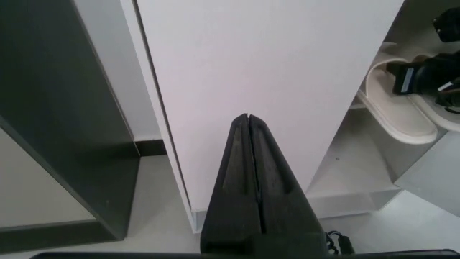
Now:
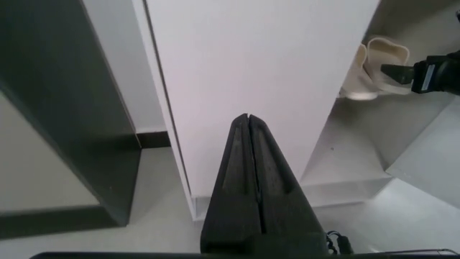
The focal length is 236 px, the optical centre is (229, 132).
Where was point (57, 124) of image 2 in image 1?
[48, 139]
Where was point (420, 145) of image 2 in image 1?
[432, 158]
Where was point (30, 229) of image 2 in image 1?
[22, 244]
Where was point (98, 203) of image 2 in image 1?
[93, 218]
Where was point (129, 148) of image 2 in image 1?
[126, 156]
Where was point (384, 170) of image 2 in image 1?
[392, 182]
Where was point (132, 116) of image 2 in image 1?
[130, 123]
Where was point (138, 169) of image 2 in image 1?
[136, 178]
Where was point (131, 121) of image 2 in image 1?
[129, 128]
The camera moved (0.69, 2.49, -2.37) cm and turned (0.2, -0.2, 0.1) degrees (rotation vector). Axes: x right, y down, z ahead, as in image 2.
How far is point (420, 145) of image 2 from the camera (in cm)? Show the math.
In image 1: (432, 158)
Lens distortion: small
Corrected for the turn = (432, 158) rotated by (-0.2, 0.2, -0.1) degrees = (434, 159)
Disparity in x = 434 − 420 = 14 px
Pixels from centre = 434 − 229 = 205 px
Depth = (focal length × move right − pixels from centre × move ahead) ÷ disparity = (236 × 0.69 − 205 × (-2.37)) ÷ 14 = (162.84 − (-485.85)) ÷ 14 = 648.69 ÷ 14 = 46.3 cm
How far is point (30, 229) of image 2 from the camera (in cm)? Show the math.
In image 1: (22, 244)
Lens distortion: small
Corrected for the turn = (22, 244) rotated by (-0.2, 0.2, -0.1) degrees = (23, 245)
Disparity in y = 245 − 229 = 16 px
Pixels from centre = 245 − 132 = 113 px
Depth = (focal length × move down − pixels from centre × move ahead) ÷ disparity = (236 × 2.49 − 113 × (-2.37)) ÷ 16 = (587.64 − (-267.81)) ÷ 16 = 855.45 ÷ 16 = 53.5 cm
